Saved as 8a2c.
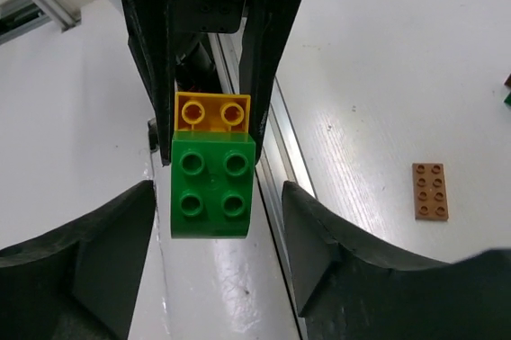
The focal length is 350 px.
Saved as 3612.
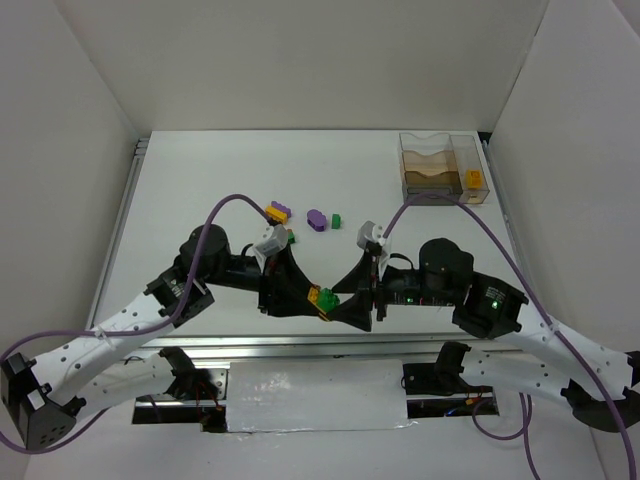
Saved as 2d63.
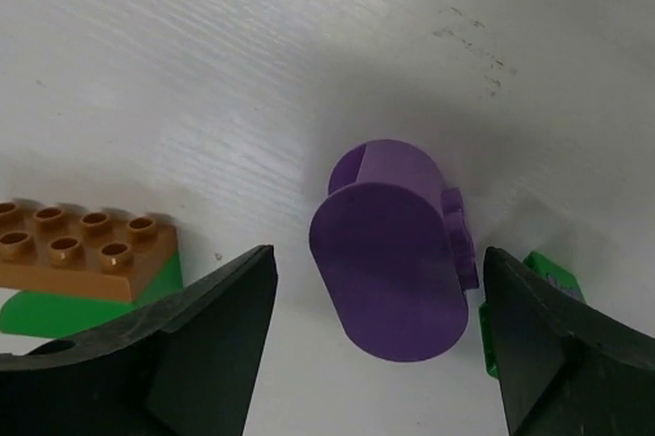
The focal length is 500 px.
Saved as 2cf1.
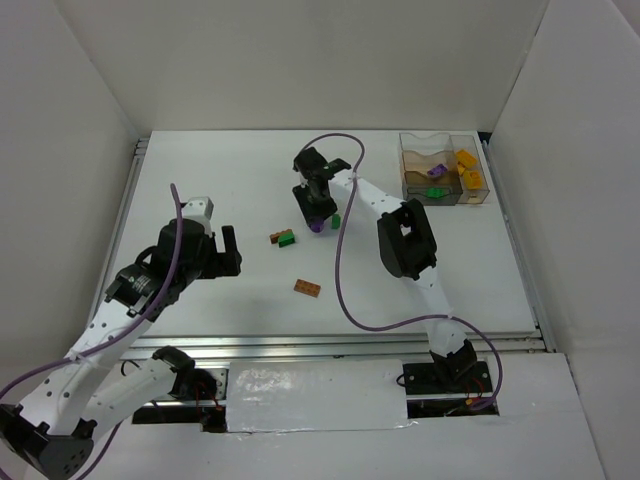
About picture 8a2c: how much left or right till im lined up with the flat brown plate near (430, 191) 9.0 inches right.
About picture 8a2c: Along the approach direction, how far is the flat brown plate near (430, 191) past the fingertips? About 5.2 inches.
